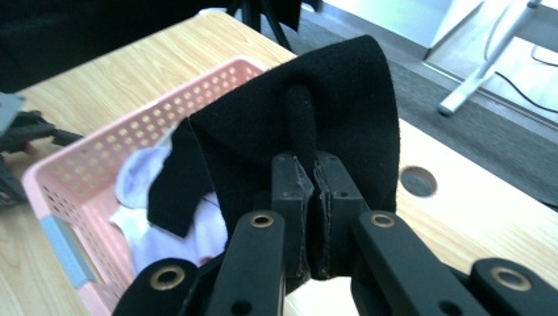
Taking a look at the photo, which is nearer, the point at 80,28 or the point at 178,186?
the point at 178,186

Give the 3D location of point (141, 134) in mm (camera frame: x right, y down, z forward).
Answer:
(-170, -28, 354)

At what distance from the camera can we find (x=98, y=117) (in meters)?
0.44

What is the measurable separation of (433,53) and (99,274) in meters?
1.76

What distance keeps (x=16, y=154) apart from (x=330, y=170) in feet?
1.60

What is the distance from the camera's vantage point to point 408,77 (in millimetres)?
1438

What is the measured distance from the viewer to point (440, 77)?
4.741 feet

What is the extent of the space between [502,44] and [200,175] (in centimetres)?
137.3

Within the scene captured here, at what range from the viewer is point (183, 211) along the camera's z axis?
315 mm

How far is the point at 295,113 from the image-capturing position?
0.10 meters

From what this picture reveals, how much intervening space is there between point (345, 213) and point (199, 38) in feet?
1.87

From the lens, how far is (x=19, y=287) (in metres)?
0.30

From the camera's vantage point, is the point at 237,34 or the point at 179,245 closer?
the point at 179,245

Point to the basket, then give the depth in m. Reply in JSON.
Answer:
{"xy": [84, 171], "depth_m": 0.327}

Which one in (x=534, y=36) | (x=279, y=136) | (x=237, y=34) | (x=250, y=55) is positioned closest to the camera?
(x=279, y=136)

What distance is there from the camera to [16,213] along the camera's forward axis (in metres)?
0.34

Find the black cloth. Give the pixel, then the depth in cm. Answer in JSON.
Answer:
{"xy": [329, 124], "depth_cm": 11.8}

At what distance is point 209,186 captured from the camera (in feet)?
1.09

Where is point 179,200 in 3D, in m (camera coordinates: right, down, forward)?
(-0.110, 0.048, 0.319)
